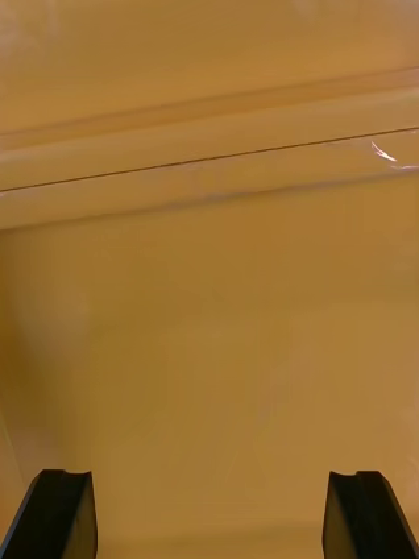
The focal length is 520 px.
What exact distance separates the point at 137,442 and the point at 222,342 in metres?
0.084

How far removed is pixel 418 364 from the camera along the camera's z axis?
29.6cm

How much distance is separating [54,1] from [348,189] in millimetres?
169

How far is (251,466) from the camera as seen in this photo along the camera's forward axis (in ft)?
1.067

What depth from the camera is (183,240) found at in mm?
273

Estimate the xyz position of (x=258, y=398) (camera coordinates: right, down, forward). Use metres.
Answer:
(0.029, 0.068, 0.308)

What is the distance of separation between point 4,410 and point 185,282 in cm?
13.7

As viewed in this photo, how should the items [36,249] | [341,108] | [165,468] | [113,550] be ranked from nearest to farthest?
[341,108], [36,249], [165,468], [113,550]

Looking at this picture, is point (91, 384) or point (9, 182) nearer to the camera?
point (9, 182)

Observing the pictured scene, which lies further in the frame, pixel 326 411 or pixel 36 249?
pixel 326 411

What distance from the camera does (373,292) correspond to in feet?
0.921

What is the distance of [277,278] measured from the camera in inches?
11.02

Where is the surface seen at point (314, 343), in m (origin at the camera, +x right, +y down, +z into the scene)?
(0.058, 0.035, 0.293)

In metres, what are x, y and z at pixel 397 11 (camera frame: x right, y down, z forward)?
(0.087, -0.124, 0.230)

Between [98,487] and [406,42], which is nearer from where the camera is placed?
[406,42]

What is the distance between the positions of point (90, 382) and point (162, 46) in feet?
0.620

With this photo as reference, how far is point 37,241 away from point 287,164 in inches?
5.81

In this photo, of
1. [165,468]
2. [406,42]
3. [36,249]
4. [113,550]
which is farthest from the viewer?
[113,550]

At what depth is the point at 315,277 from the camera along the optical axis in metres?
0.279

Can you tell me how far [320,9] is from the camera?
23.1cm

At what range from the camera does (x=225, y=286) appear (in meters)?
0.282

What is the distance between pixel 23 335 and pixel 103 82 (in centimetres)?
14.7

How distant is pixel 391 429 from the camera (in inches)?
12.32
